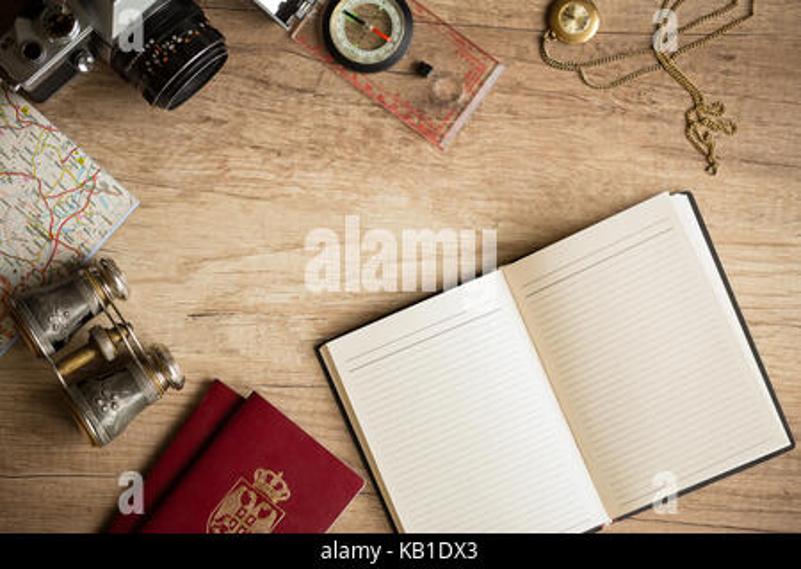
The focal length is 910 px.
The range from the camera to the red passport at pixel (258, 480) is 570 mm.
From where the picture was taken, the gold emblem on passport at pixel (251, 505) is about 569 mm away.
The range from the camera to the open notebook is 578 mm.
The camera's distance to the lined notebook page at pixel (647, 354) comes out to 574 mm.
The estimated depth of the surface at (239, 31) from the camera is 581 mm.
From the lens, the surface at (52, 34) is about 518 mm away.
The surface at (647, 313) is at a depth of 573 mm.
